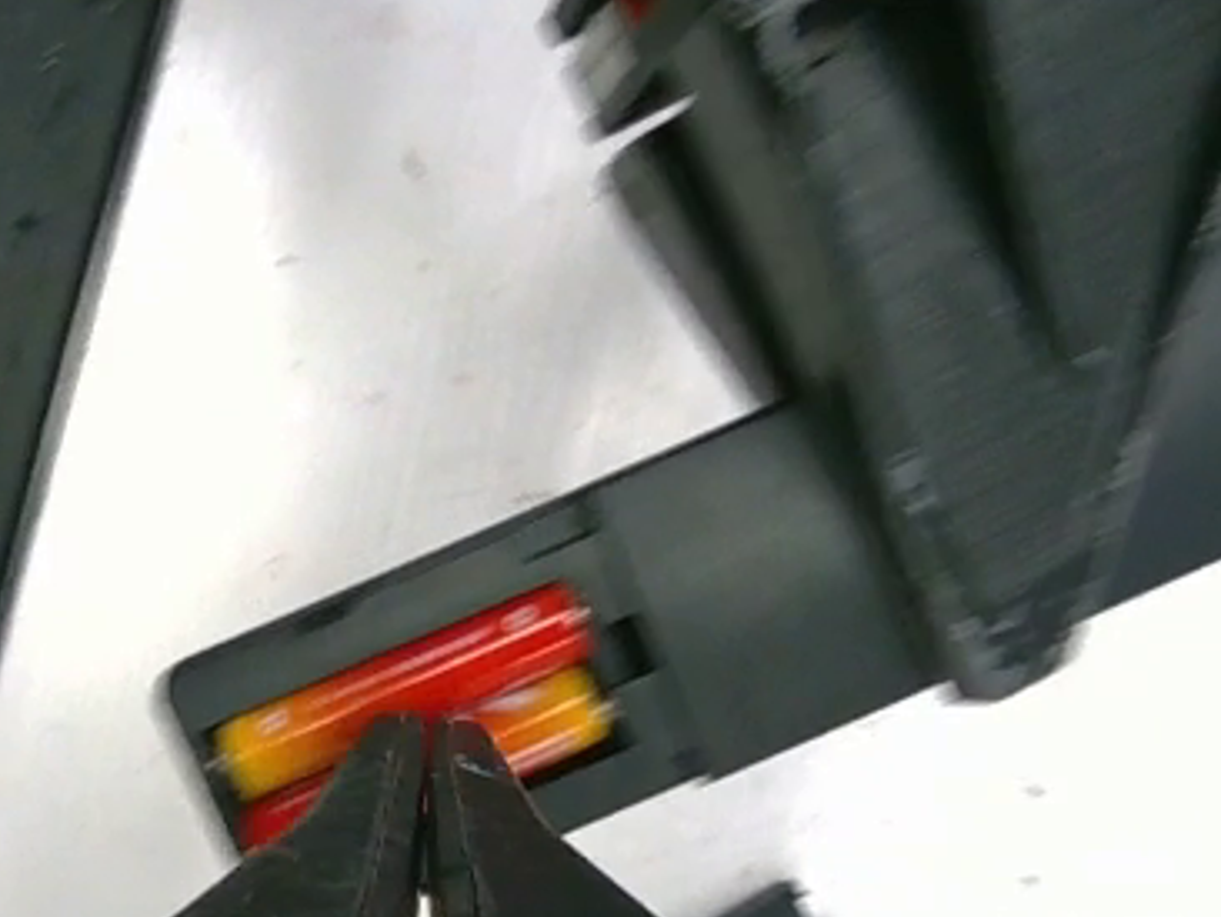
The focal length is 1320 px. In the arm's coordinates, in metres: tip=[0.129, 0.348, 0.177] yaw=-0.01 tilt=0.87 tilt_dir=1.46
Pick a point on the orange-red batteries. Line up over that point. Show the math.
Orange-red batteries: pixel (405, 665)
Going straight down, the gripper lands at: (344, 659)
Error right in the image ≈ -0.002 m
Error up in the image ≈ 0.010 m
Image right, in the arm's axes = (cos(yaw), sin(yaw)) = (cos(-0.01), sin(-0.01)) = (1.000, -0.010)
Image up, in the arm's axes = (-sin(yaw), cos(yaw)) = (0.010, 1.000)
Move = error right * image right + error up * image up = -0.002 * (1.000, -0.010) + 0.010 * (0.010, 1.000) = (-0.002, 0.010) m
New position = tip + move = (0.129, 0.348) + (-0.002, 0.010) = (0.127, 0.358) m
Distance to move = sqrt((-0.002)^2 + 0.010^2) = 0.010 m
Lined up to begin with (within 0.02 m)? 0.010 < 0.02, so yes
